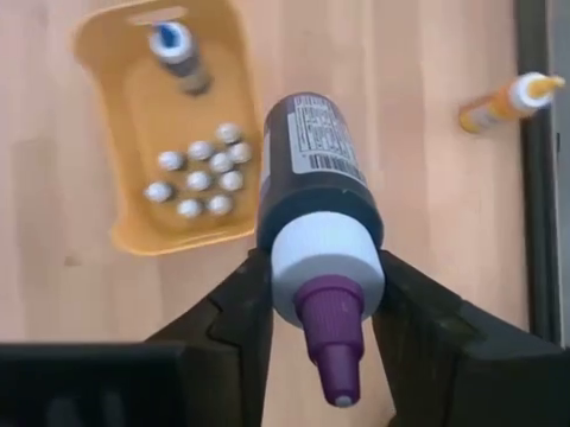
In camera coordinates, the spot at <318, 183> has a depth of 10 centimetres.
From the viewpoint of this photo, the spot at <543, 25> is 38 centimetres away.
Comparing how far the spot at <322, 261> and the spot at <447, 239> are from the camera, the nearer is the spot at <322, 261>.
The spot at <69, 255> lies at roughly 39 centimetres from the camera.
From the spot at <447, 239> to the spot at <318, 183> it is 33 centimetres.
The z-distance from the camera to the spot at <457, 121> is 39 centimetres.
